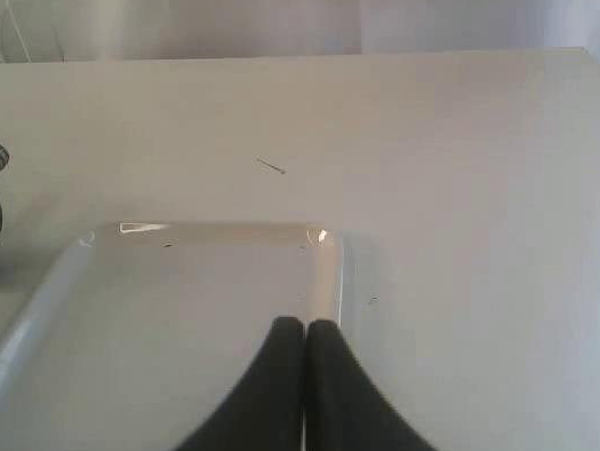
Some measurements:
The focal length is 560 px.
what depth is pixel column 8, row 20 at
696 millimeters.
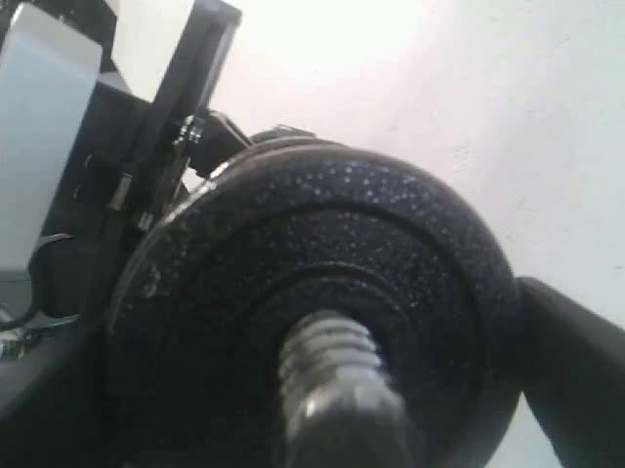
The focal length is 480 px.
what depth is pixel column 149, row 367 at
81 millimeters.
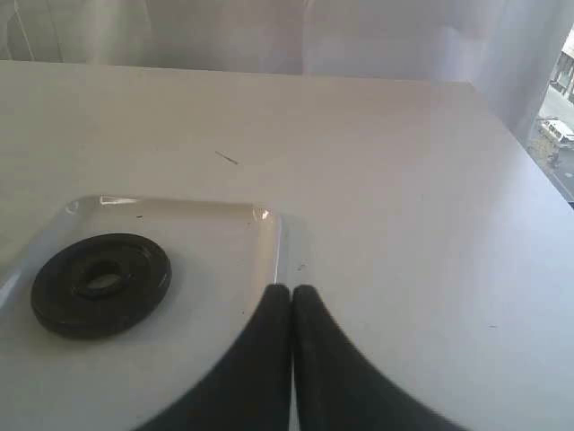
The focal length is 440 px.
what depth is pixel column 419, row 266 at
340 millimeters.
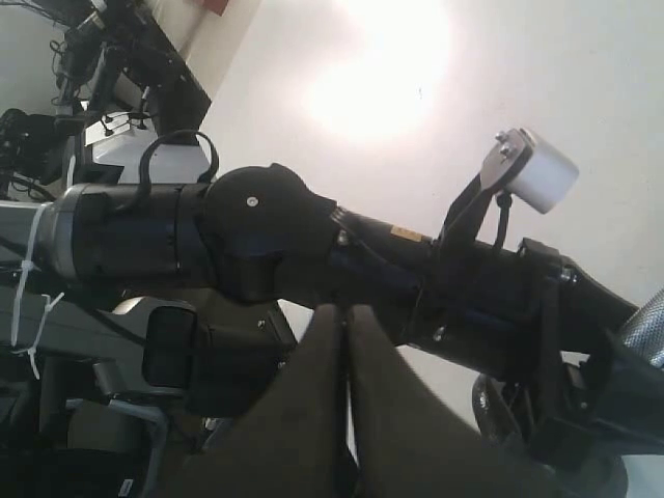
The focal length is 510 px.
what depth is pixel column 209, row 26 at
1324 millimeters.
